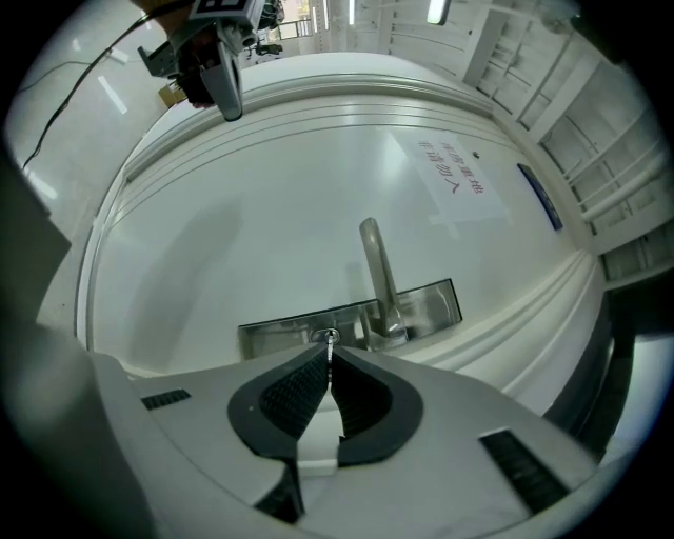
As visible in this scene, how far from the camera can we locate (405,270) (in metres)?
0.234

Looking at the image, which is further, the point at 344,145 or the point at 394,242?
the point at 344,145

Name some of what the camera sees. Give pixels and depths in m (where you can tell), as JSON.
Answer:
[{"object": "steel lock plate", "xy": [280, 335], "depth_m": 0.205}, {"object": "lever handle", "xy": [377, 268], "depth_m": 0.164}, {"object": "key", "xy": [330, 341]}]

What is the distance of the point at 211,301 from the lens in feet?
0.734

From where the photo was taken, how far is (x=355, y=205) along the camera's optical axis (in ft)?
0.877

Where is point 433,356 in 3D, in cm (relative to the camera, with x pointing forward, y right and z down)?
(17.4, 12.9, 12.0)

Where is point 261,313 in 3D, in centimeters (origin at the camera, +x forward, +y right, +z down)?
(21.8, -11.0, 7.0)

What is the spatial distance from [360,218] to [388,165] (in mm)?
156

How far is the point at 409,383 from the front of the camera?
0.052m

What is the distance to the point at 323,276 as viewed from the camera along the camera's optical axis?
0.765ft

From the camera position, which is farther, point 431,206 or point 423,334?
point 431,206

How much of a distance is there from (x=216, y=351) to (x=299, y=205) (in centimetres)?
28.4

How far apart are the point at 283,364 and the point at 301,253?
191mm

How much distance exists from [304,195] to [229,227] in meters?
0.156

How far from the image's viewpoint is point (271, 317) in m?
0.217

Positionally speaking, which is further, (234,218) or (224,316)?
(234,218)

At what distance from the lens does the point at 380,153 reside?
1.015 ft

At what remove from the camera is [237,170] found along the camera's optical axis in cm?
30.6
